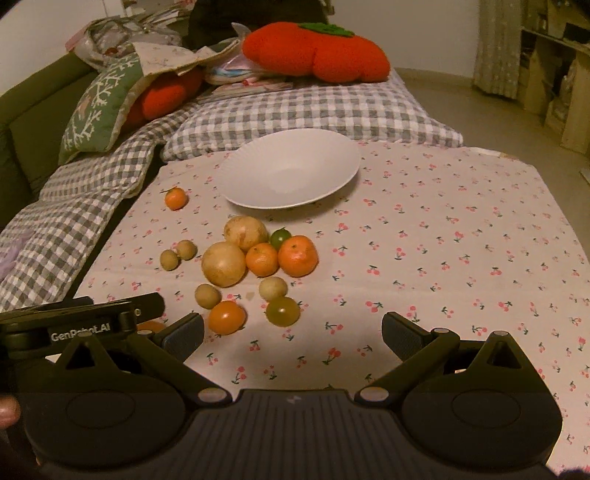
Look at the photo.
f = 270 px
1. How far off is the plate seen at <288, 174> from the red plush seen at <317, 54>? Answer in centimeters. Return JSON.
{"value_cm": 26.0}
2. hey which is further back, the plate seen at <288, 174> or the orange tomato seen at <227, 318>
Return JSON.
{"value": "plate"}
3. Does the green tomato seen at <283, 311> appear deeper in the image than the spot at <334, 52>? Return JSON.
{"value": false}
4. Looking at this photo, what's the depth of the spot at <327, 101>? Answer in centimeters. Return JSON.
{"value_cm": 40.2}
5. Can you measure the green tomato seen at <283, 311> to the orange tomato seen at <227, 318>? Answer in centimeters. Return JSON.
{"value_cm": 4.8}
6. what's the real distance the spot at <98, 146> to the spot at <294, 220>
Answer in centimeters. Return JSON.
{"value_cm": 43.8}
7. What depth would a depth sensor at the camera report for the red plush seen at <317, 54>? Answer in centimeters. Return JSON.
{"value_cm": 40.0}
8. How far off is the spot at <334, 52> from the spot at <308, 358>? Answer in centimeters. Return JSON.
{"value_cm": 49.2}
